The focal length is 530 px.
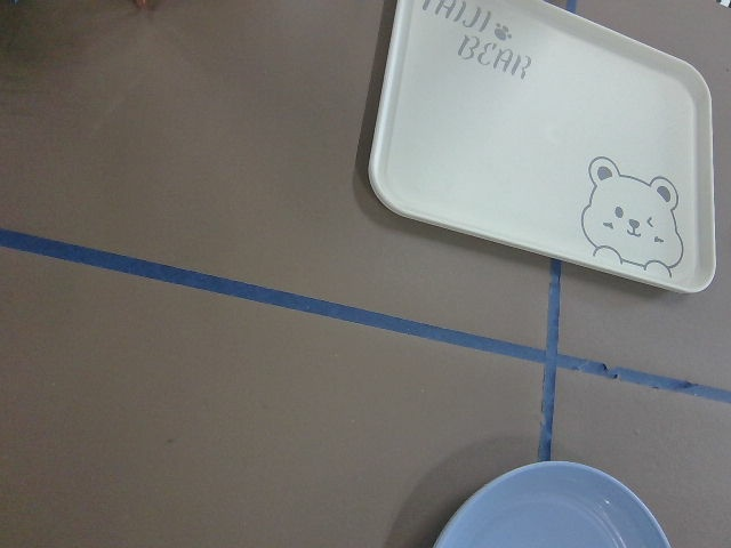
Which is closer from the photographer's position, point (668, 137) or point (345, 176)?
point (345, 176)

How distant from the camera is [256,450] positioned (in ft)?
1.032

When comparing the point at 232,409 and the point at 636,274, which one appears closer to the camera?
the point at 232,409

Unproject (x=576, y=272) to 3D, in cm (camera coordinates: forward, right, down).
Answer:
(41.3, 16.3, -0.4)

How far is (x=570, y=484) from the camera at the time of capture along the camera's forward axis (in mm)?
359

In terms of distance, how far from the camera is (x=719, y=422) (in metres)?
0.426

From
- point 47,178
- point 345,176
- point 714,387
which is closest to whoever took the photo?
point 47,178

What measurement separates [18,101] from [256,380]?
0.218 m

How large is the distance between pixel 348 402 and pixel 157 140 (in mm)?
205

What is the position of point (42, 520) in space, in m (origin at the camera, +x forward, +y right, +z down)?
(0.275, -0.169, 0.127)

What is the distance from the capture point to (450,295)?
0.375 metres

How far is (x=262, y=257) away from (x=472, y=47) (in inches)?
9.66

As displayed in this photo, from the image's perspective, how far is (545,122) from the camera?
433 mm

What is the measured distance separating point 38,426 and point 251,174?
190 millimetres

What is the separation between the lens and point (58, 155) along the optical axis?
0.314 meters

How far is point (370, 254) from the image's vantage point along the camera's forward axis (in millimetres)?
363

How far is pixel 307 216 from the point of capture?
354 millimetres

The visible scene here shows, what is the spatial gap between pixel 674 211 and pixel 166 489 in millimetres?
445

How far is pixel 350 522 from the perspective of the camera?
323mm

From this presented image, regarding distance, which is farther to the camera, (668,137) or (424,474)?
(668,137)

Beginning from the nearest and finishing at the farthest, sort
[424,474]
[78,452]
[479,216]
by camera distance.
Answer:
[78,452] < [424,474] < [479,216]

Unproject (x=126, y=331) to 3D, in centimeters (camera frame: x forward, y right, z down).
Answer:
(30.6, -13.8, 3.1)
